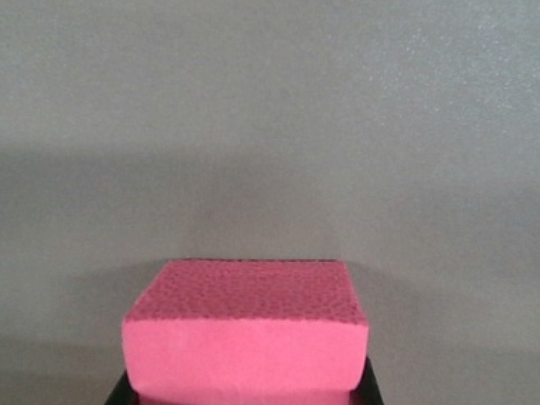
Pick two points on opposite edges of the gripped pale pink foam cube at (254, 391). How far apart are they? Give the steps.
True span ≈ 5.2 cm
Endpoints: (137, 391), (349, 391)
Span in the image = 349 - 137 = 212 px
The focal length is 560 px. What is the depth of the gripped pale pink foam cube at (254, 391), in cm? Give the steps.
Distance = focal length × true span / span in the image = 560 × 5.2 / 212 = 13.7 cm
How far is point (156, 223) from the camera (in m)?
0.19
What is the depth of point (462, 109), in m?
0.19
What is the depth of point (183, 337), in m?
0.13
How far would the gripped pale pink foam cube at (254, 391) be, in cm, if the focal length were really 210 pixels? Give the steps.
Distance = focal length × true span / span in the image = 210 × 5.2 / 212 = 5.2 cm
